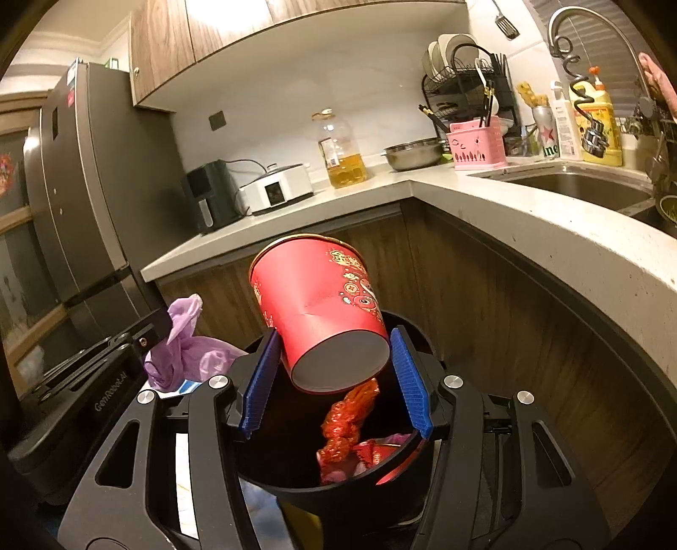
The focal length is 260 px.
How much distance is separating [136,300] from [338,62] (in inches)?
54.01

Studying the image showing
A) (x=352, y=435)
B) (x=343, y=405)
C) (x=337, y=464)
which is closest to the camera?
(x=337, y=464)

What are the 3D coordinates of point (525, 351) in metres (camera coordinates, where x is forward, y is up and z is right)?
(0.276, -0.116, 0.267)

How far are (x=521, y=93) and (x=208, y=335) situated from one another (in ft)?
4.62

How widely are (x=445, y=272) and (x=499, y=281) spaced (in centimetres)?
30.2

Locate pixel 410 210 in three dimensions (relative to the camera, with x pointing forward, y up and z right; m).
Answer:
(0.696, 0.168, 0.213)

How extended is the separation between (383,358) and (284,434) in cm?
27.3

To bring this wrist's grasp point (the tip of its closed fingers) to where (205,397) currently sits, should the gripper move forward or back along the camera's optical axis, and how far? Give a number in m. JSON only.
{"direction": "back", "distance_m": 0.063}

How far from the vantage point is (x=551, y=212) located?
175mm

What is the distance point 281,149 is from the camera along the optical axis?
114.1cm

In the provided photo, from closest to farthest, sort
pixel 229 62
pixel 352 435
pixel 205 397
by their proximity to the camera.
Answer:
1. pixel 205 397
2. pixel 352 435
3. pixel 229 62

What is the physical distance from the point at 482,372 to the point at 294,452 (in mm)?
419

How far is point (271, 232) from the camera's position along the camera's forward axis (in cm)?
72.0

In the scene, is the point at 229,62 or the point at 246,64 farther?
the point at 246,64

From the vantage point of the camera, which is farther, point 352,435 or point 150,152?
point 150,152

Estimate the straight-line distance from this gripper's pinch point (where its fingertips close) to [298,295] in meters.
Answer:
0.03

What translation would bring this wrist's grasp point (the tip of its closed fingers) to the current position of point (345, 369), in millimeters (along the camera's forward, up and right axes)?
(-6, -14, 4)

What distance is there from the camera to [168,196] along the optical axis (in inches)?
39.67

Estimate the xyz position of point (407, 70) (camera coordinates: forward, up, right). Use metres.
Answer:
(0.965, 0.992, 0.361)

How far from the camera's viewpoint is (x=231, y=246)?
2.419ft

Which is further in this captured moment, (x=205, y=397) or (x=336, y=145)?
(x=336, y=145)

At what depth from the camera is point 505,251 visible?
301 mm

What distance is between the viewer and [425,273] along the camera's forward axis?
0.76 meters

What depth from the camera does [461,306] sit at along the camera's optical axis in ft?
1.84

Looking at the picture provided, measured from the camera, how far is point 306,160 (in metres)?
1.16

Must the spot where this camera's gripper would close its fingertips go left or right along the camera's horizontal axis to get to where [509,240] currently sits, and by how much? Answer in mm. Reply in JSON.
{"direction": "right", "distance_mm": 192}

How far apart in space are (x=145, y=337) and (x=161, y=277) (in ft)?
2.86
